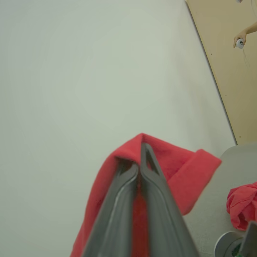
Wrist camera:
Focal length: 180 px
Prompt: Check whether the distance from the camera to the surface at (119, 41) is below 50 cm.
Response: No

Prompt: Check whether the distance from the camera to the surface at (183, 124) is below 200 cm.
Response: Yes

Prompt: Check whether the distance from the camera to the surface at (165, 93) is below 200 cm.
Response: Yes

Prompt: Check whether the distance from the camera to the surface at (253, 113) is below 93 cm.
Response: No

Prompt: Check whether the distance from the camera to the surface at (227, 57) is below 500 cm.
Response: Yes

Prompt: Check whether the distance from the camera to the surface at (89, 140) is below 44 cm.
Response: No

